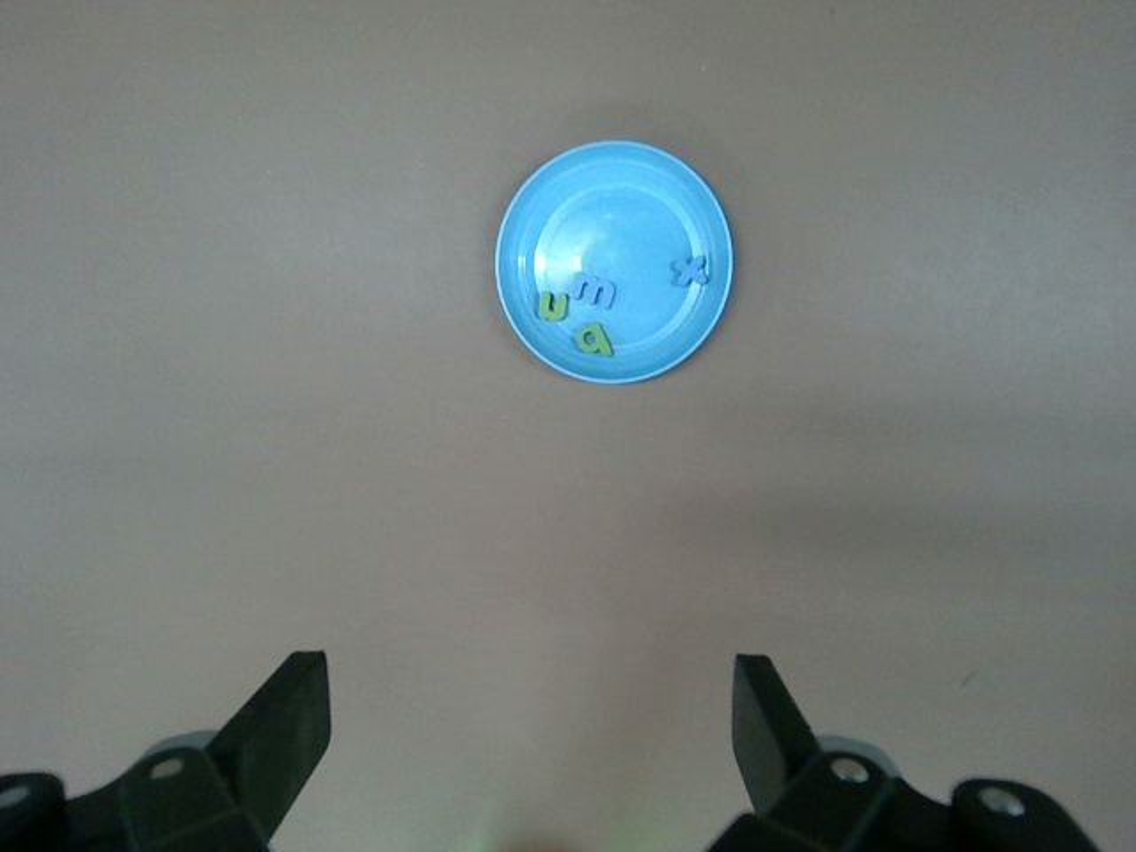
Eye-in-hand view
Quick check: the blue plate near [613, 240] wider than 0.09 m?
Yep.

